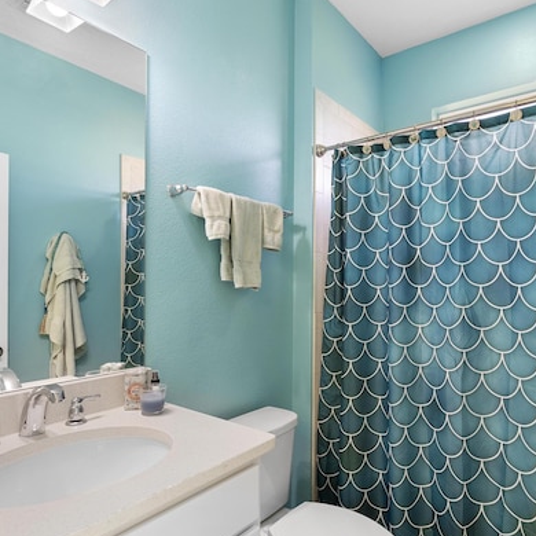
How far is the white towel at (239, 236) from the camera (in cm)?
150.9
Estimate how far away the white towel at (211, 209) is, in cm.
139.2
